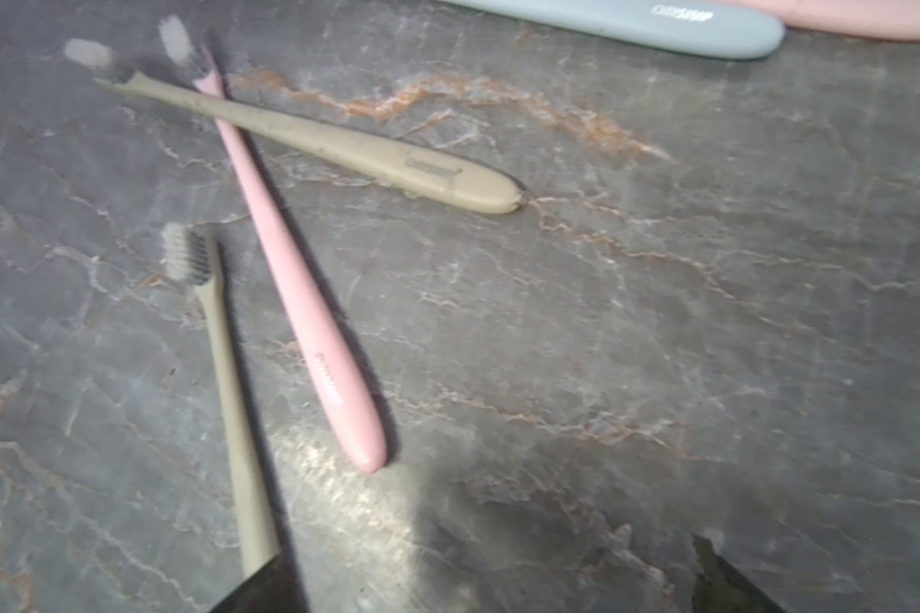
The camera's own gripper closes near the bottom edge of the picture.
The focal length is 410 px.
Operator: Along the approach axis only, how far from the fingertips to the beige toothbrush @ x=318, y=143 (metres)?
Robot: Approximately 0.099 metres.
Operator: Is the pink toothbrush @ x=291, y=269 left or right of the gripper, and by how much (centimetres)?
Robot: About 7.3 centimetres to the left, I think.
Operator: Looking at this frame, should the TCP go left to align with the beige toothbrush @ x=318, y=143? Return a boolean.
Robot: true
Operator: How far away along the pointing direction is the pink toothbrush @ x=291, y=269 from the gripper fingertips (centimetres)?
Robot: Approximately 7.8 centimetres.
